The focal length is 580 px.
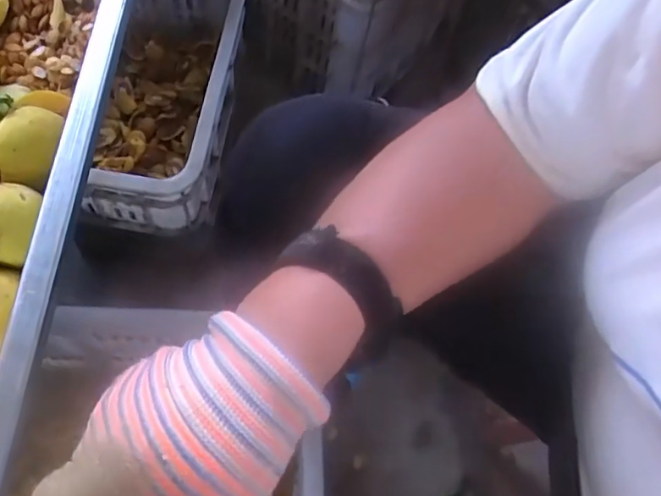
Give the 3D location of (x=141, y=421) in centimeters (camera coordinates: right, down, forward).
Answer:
(-7.6, 6.8, 22.4)

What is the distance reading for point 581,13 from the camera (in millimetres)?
284

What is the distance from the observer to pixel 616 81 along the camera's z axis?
10.33 inches

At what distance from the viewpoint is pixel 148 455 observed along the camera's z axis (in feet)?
0.706

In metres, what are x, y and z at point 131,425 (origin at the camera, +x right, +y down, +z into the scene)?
(-0.080, 0.070, 0.223)

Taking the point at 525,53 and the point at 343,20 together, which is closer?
the point at 525,53

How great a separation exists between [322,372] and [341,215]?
84 millimetres

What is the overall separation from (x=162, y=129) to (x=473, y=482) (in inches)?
22.05

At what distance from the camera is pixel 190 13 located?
2.319 feet

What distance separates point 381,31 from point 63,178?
52.9 centimetres

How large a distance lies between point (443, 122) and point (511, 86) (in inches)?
1.60

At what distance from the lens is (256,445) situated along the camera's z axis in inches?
9.09

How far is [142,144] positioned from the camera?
0.660 metres

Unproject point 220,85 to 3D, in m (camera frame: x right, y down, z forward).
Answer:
(-0.129, -0.188, 0.639)

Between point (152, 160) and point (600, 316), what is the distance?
52.8 centimetres

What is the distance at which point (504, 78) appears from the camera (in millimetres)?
304

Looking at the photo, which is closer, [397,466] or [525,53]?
[525,53]

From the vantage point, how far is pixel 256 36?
32.46 inches

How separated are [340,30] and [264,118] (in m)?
0.390

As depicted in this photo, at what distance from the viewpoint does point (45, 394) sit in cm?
64.7
